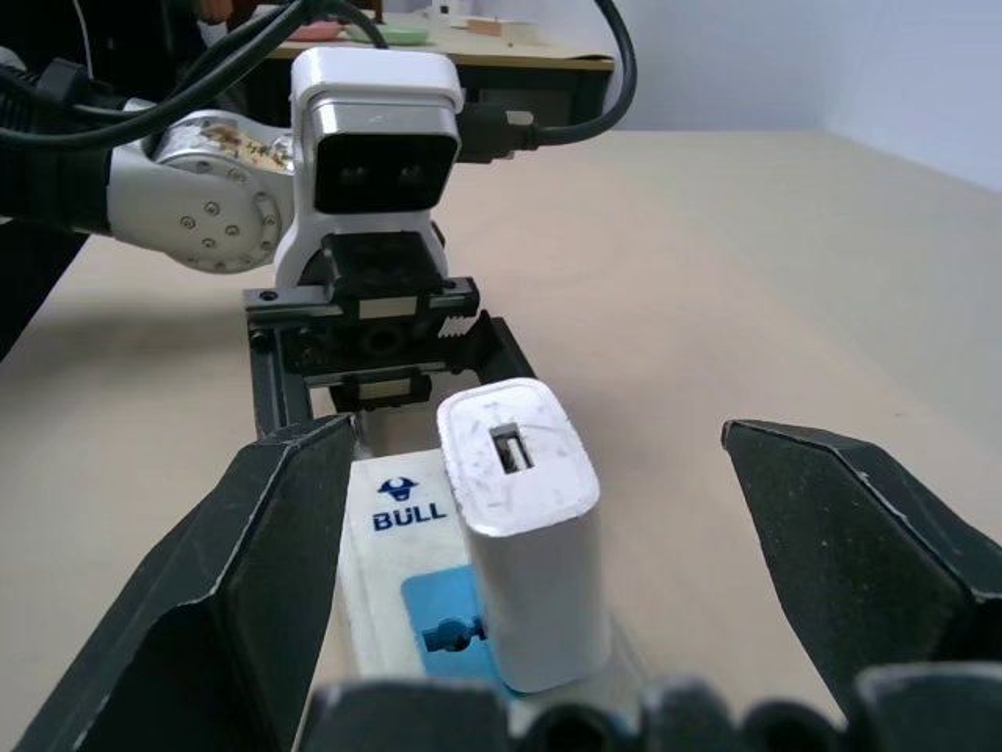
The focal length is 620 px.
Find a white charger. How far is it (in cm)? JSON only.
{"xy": [520, 470], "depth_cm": 10.8}
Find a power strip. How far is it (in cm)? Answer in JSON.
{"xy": [404, 575], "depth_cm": 14.3}
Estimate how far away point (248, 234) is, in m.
0.26
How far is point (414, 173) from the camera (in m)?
0.18
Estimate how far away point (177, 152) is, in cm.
24.2
